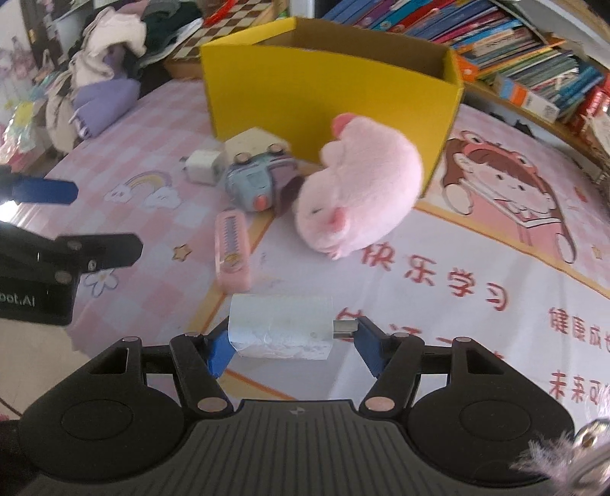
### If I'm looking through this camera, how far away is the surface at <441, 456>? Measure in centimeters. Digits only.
3.6

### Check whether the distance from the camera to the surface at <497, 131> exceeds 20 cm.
yes

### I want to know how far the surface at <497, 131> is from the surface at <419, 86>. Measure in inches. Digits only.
12.9

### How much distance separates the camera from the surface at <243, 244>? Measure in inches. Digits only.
7.9

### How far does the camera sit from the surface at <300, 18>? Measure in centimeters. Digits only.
31.5

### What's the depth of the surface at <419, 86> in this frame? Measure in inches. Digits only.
6.6

